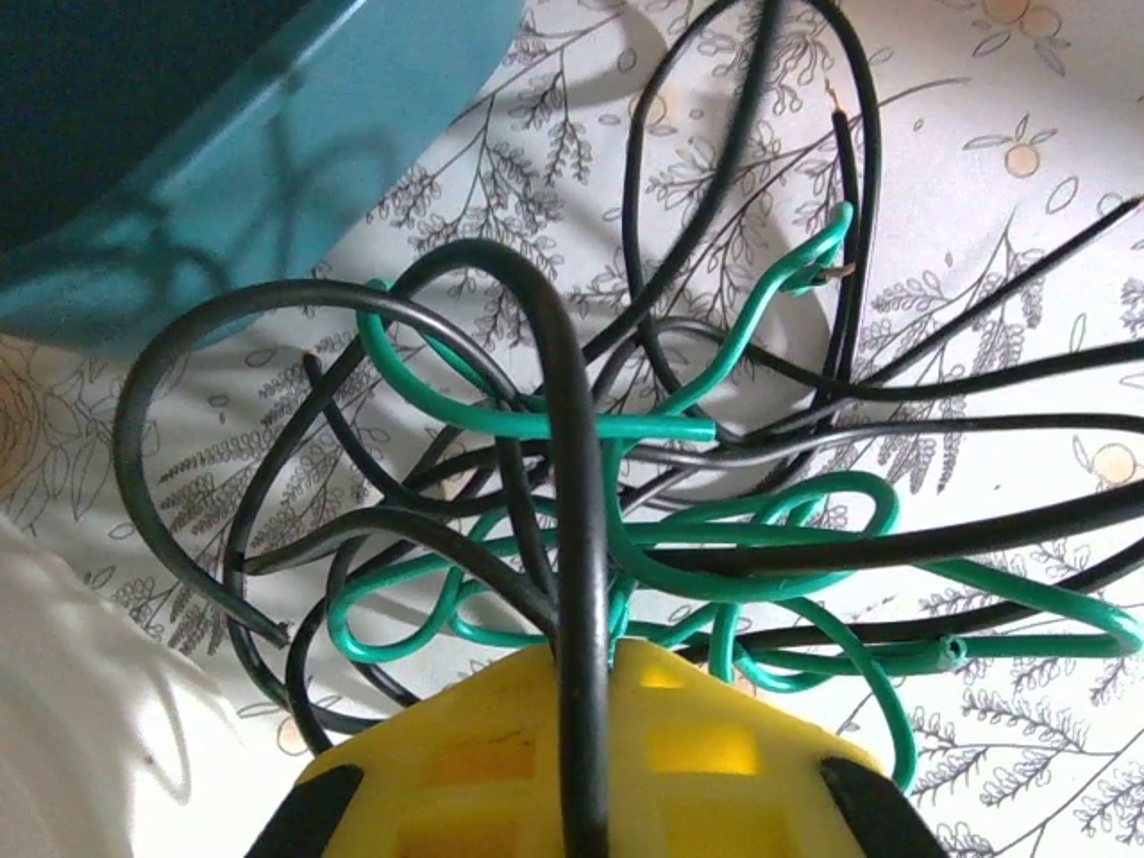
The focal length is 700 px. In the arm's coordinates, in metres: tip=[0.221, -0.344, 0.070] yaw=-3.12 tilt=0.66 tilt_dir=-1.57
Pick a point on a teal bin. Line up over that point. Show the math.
Teal bin: at (192, 147)
Where the gripper would land: (586, 645)
Gap right in the image ≈ -0.054 m
Gap up in the image ≈ 0.073 m
Image right, in the arm's axes = (cos(yaw), sin(yaw)) = (cos(-3.12), sin(-3.12)) = (-1.000, -0.022)
Image up, in the arm's axes = (-sin(yaw), cos(yaw)) = (0.022, -1.000)
Move = gap right × image right + gap up × image up = -0.054 × (-1.000, -0.022) + 0.073 × (0.022, -1.000) = (0.056, -0.072) m
Target = tip + move = (0.221, -0.344) + (0.056, -0.072) = (0.277, -0.416) m
Length of the move = √(0.056² + (-0.072)²) = 0.091 m
Lined up before the move (within 0.02 m)? 0.091 ≥ 0.02, so no
